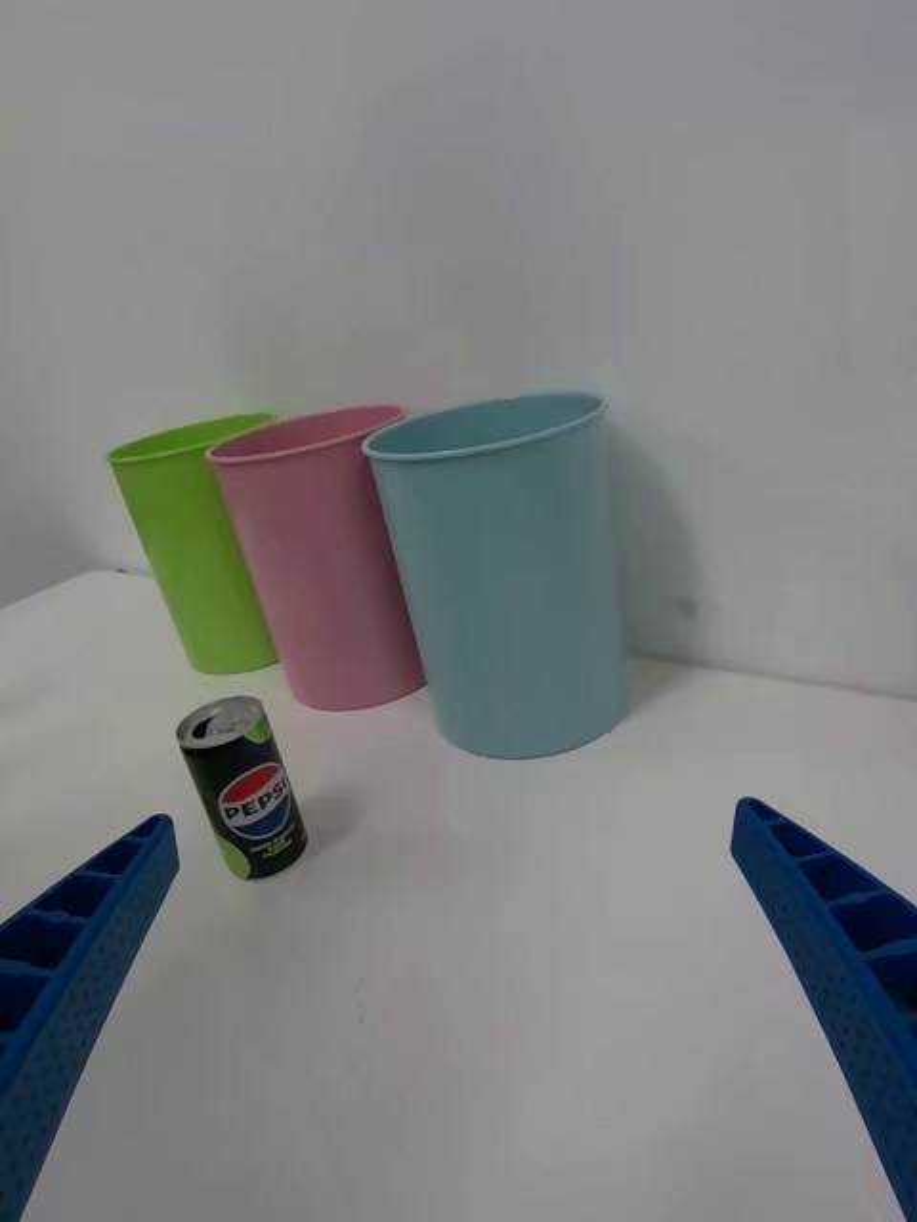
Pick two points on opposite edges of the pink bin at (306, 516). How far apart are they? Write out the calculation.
Physical size ~ 26.7 cm
Edge pixels: (303, 417), (359, 707)
Size in the image = sqrt((359 - 303)**2 + (707 - 417)**2) = 295 px
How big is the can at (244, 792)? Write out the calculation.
Physical size ~ 11.1 cm
Edge pixels: (213, 701), (272, 873)
Size in the image = sqrt((272 - 213)**2 + (873 - 701)**2) = 182 px
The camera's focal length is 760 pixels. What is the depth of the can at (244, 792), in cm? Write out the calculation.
Depth = focal length * physical size / size in the image = 760 * 11.1 / 182 = 46.4 cm
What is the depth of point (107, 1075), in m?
0.355
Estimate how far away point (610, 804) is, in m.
0.465
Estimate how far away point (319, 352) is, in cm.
68.1
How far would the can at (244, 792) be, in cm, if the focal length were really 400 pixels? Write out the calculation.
Depth = focal length * physical size / size in the image = 400 * 11.1 / 182 = 24.4 cm
